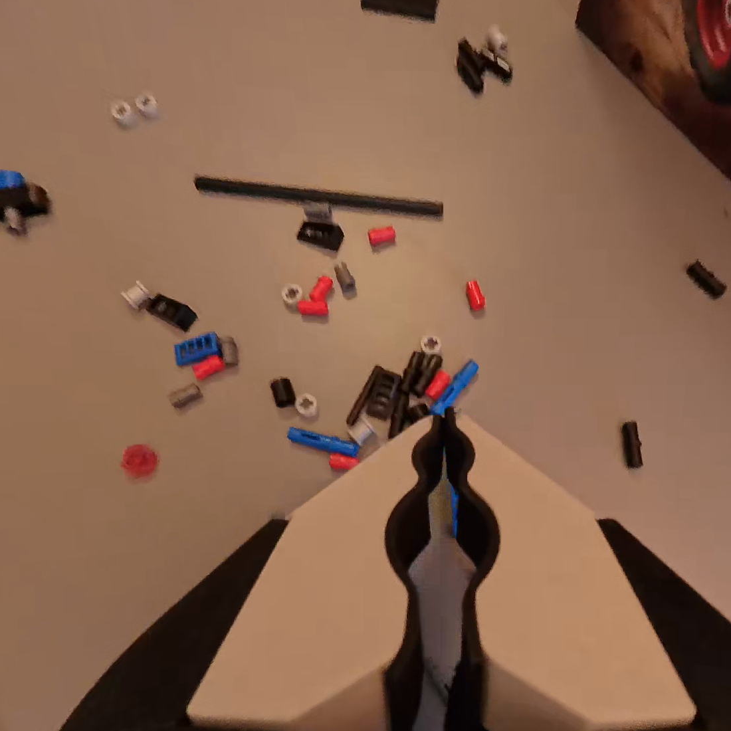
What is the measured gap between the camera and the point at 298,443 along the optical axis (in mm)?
190

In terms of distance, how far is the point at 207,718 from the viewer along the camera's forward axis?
0.196 feet

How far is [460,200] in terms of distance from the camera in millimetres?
225

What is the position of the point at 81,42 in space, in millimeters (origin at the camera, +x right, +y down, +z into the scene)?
(-111, -125, 271)

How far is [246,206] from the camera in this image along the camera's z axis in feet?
0.762

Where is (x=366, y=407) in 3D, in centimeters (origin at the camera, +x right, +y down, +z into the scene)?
(0.2, 1.7, 19.3)

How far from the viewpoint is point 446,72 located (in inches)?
9.86

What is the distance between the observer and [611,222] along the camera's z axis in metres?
0.214

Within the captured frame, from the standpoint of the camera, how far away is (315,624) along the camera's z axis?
0.234ft

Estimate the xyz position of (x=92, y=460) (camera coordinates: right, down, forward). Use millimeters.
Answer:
(-91, 36, 195)

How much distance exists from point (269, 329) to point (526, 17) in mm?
180

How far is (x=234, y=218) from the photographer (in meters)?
0.230

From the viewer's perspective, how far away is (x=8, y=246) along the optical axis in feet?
0.766
